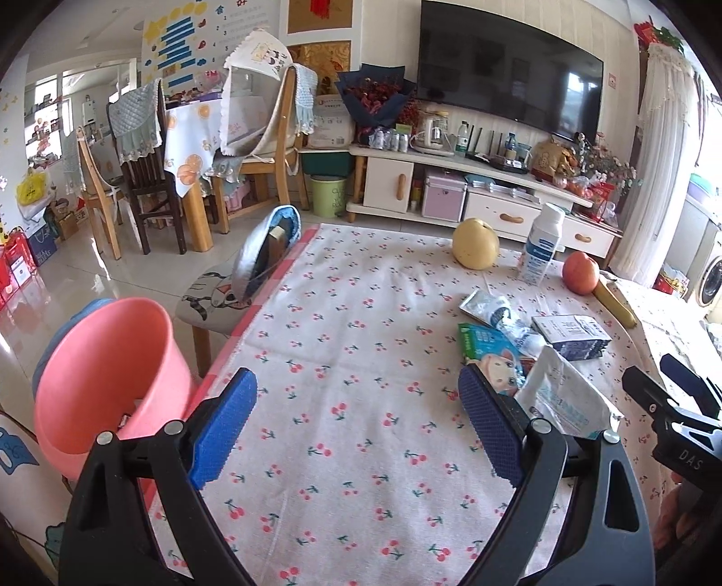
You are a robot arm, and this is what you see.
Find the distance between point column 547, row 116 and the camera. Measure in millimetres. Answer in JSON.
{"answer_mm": 1109}
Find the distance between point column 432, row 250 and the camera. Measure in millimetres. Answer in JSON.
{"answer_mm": 463}
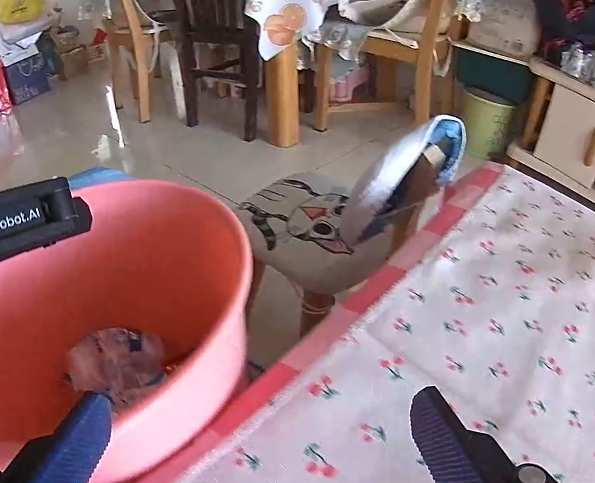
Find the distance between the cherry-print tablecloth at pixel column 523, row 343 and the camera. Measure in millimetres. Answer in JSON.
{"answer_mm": 230}
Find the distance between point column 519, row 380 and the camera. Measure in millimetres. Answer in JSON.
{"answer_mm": 208}
